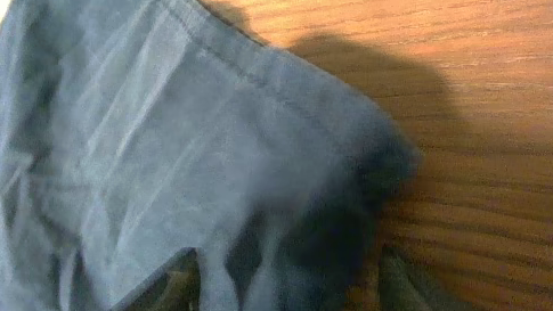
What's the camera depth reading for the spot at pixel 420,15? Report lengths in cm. 10.8
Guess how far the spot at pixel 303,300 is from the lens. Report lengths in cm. 10.8
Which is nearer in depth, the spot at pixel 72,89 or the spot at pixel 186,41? spot at pixel 186,41
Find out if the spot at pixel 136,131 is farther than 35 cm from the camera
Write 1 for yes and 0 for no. 0
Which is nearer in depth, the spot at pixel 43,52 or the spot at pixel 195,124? spot at pixel 195,124
